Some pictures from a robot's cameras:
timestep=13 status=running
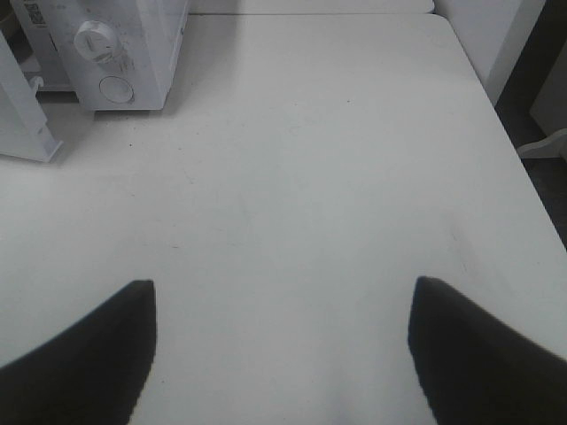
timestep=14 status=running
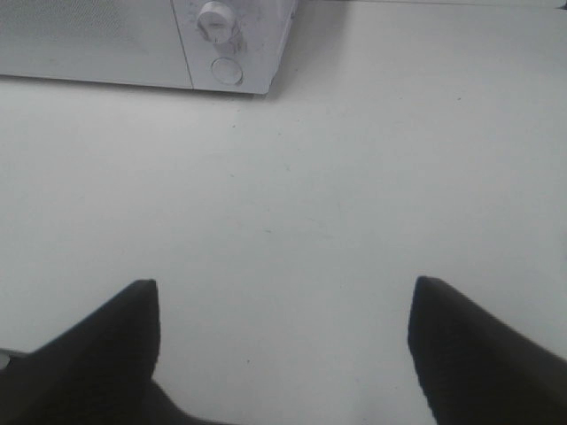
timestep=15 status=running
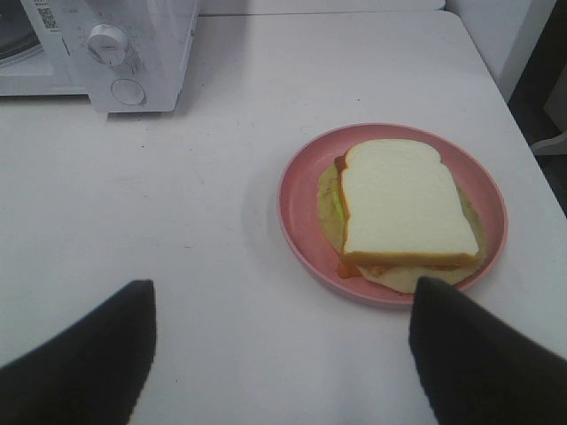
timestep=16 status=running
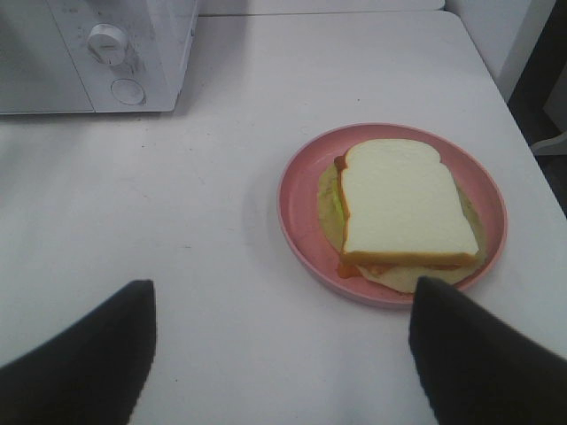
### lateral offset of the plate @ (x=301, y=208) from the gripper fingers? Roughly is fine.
23 millimetres right

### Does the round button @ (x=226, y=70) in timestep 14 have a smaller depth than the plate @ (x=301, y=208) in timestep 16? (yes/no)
no

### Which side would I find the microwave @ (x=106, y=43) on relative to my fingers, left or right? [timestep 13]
left

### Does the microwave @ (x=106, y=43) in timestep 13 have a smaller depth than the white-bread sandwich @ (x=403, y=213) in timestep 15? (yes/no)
no

